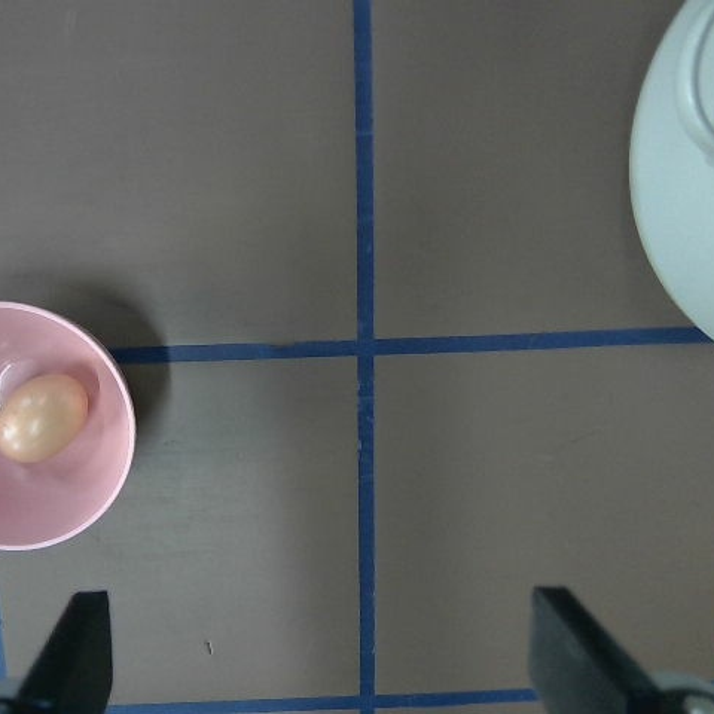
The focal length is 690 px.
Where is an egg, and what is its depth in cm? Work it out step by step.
Pixel: (42, 417)
Edges: (4, 455), (78, 381)
Size in the image = √((78 - 4)² + (455 - 381)²) = 105 px
Actual size ≈ 6.0 cm
Distance from the camera = focal length × actual size / size in the image = 690 × 6.0 / 105 = 39.4 cm
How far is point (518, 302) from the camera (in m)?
0.404
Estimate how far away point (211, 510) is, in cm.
42.8
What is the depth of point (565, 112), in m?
0.383
